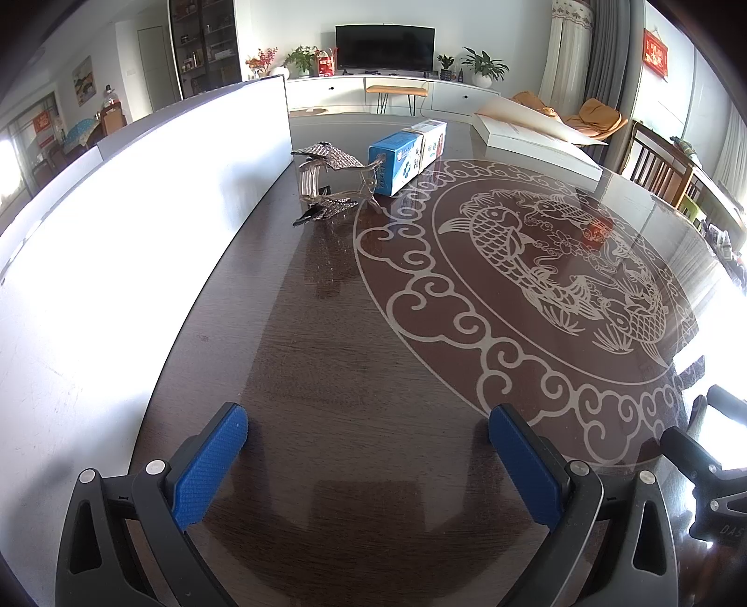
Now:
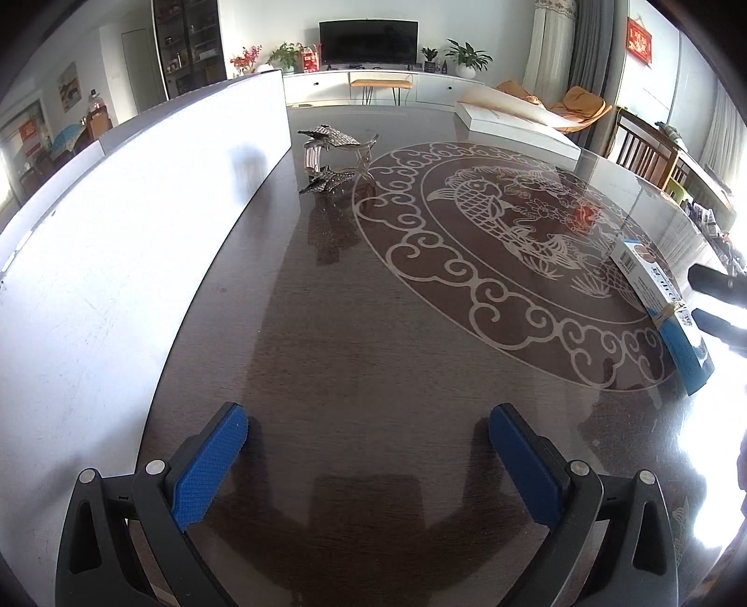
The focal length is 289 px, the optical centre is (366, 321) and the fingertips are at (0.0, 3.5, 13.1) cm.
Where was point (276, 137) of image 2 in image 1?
[274, 150]
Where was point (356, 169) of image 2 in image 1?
[359, 194]
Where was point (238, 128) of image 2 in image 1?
[235, 139]
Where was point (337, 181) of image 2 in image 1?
[337, 209]
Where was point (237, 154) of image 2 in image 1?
[228, 173]
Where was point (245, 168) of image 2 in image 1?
[238, 188]
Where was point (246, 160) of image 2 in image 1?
[239, 179]
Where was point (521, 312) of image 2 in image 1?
[536, 380]
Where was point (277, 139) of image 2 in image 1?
[276, 153]
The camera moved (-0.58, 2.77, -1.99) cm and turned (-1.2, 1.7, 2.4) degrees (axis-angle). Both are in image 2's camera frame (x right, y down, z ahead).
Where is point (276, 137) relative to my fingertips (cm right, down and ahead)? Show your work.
Same point in image 1: (274, 150)
Lens distortion: too large to triangulate
Depth ≈ 23.6 cm
Right of the camera ≈ -9.1 cm
Down from the camera ≈ -18.5 cm
From the fingertips = (right, down, depth) − fingertips = (-9.1, -18.5, 23.6) − (0.0, 3.5, 13.1) = (-9.1, -22.0, 10.5) cm
Would the fingertips close on that exact spot? no
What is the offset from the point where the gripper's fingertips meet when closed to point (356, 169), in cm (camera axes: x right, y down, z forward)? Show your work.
Same point in image 1: (359, 194)
Lens distortion: too large to triangulate
Depth ≈ 20.2 cm
Right of the camera ≈ -0.8 cm
Down from the camera ≈ -11.8 cm
From the fingertips = (right, down, depth) − fingertips = (-0.8, -11.8, 20.2) − (0.0, 3.5, 13.1) = (-0.8, -15.3, 7.1) cm
Would the fingertips close on that exact spot? no
